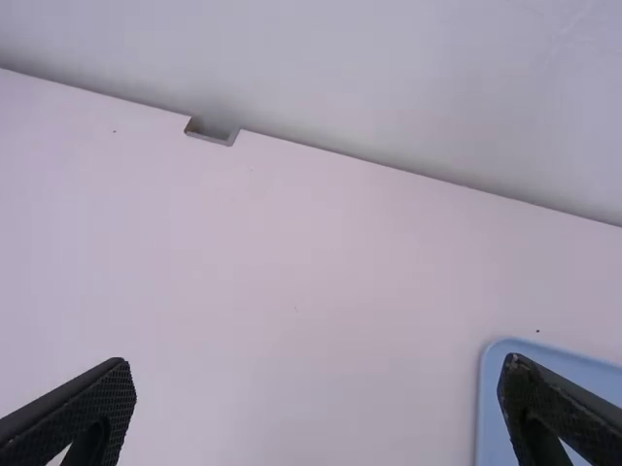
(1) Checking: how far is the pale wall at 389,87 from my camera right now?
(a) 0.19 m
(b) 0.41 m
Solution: b
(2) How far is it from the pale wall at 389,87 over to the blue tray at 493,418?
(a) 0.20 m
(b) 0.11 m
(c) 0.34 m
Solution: c
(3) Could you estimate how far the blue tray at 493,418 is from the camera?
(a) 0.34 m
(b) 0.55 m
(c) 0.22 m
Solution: a
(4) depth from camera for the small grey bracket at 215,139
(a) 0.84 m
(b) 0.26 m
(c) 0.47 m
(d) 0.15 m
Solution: c
